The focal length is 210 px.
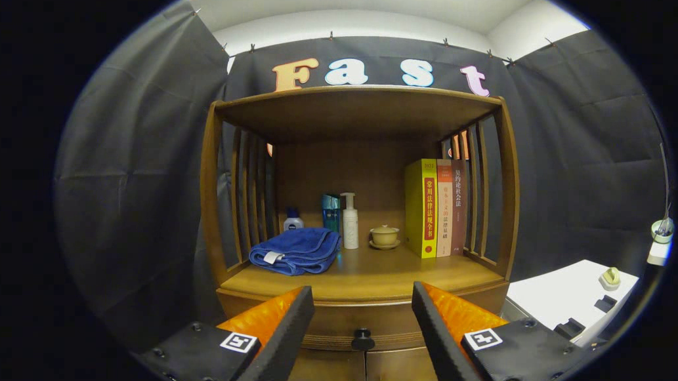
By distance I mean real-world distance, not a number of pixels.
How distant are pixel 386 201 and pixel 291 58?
1009 mm

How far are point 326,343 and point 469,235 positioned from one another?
1.415 ft

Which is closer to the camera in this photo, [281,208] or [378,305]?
[378,305]

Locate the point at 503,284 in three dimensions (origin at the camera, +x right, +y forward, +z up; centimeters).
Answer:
(30.7, 27.8, -20.3)

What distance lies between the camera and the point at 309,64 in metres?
0.932

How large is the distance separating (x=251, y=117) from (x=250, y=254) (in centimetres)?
36.1

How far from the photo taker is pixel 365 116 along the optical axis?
47.5 centimetres

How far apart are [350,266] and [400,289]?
15.7 cm

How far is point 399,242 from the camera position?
0.588 meters

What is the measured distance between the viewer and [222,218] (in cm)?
93.9

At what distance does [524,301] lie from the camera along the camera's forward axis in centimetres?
34.1

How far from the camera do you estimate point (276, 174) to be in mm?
690

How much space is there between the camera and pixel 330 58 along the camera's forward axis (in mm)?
926

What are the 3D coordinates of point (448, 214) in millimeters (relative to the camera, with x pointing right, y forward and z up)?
(269, 478, -66)

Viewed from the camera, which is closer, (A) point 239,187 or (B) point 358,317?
(B) point 358,317

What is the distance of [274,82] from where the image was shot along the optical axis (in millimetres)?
942

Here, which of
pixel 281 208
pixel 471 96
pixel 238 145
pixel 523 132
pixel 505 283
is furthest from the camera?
pixel 523 132
